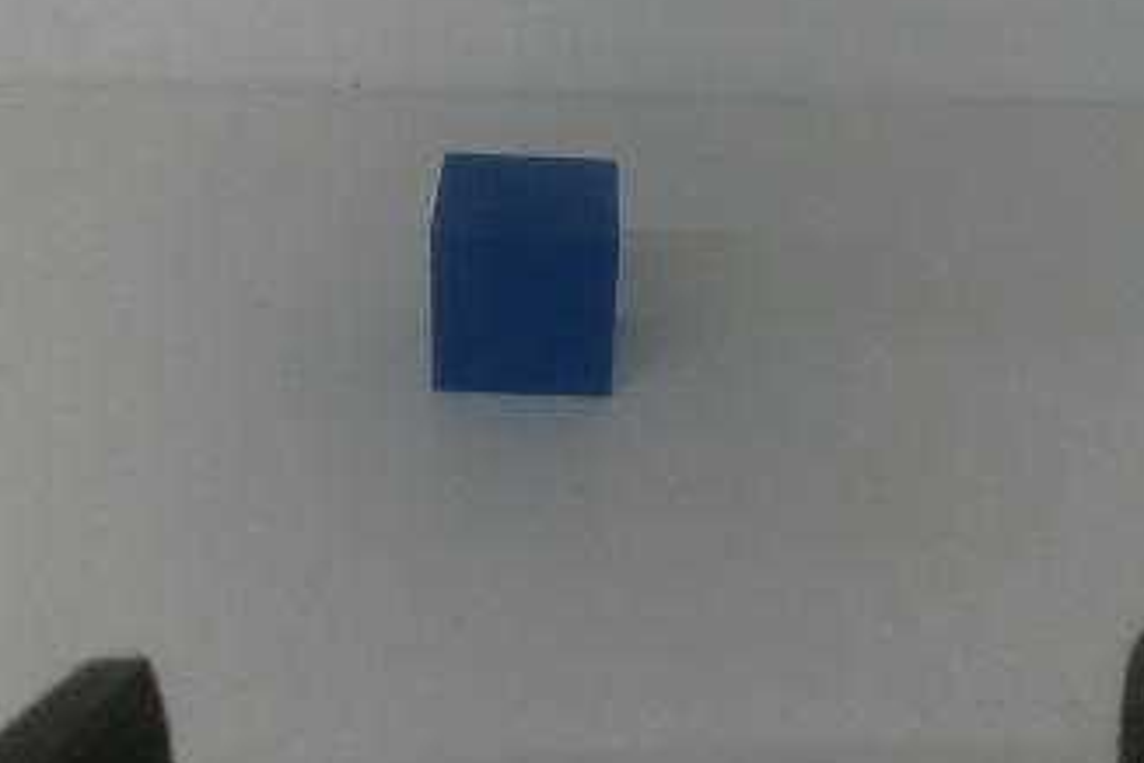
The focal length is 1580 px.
- required jaw opening for the blue cube at (526, 271): 0.049 m
- measured depth of the blue cube at (526, 271): 0.416 m
